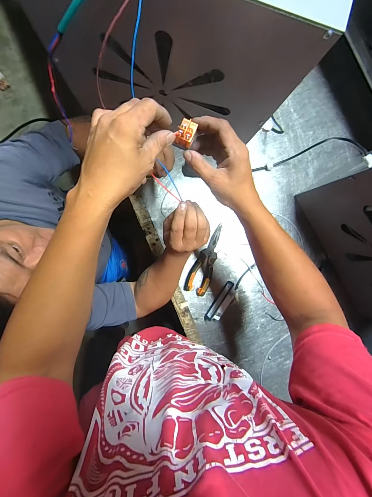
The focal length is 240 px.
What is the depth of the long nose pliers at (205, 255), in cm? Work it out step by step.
Edges: (220, 223), (189, 291)
True size across the line of sight ≈ 20.1 cm
Size in the image = sqrt((220 - 189)^2 + (291 - 223)^2) = 75 px
Depth = focal length * true size / size in the image = 240 * 20.1 / 75 = 64.3 cm
